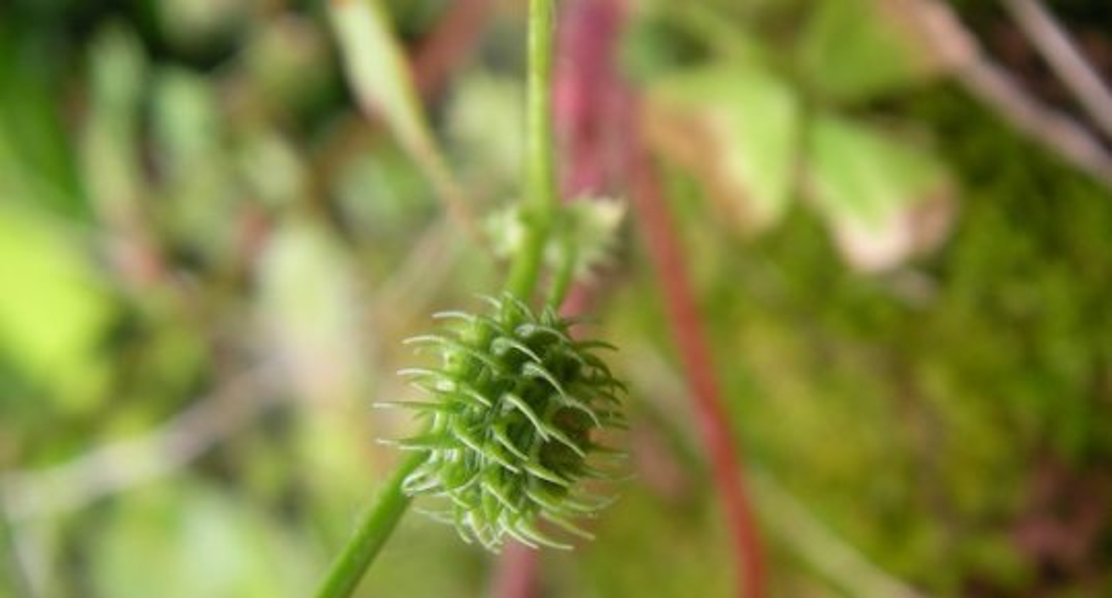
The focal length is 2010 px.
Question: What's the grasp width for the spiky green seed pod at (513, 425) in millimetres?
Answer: 9 mm.

